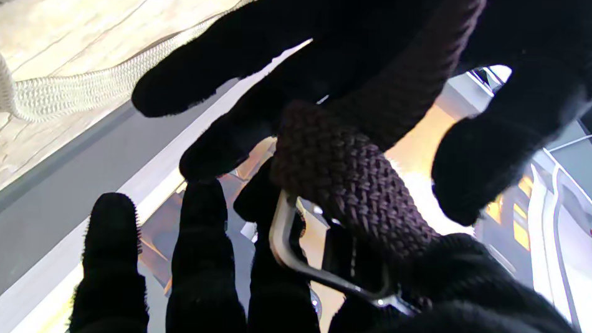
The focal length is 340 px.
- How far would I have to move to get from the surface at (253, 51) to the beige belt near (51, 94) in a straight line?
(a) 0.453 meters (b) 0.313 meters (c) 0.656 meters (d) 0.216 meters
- d
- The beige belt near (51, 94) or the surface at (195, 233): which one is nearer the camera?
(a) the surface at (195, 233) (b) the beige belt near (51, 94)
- a
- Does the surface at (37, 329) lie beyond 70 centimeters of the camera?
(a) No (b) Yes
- a
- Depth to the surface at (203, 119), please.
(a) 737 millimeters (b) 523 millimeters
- b
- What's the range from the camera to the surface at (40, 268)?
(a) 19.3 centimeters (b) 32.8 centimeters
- b
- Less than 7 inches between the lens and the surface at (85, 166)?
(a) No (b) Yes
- a
